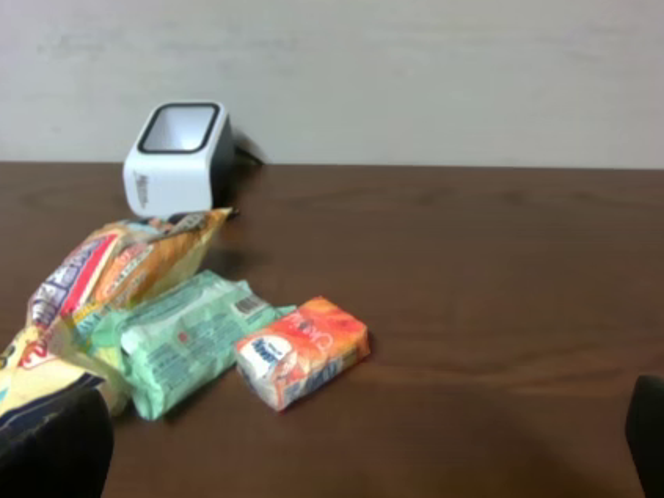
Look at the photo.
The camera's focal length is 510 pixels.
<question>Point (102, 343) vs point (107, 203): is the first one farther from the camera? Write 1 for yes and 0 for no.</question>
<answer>0</answer>
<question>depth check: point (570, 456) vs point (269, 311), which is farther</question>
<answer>point (269, 311)</answer>
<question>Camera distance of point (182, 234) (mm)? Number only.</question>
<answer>358</answer>
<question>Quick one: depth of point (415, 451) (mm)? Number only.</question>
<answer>273</answer>
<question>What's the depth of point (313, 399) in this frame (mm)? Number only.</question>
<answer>308</answer>
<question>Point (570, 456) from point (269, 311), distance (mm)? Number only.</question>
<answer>202</answer>
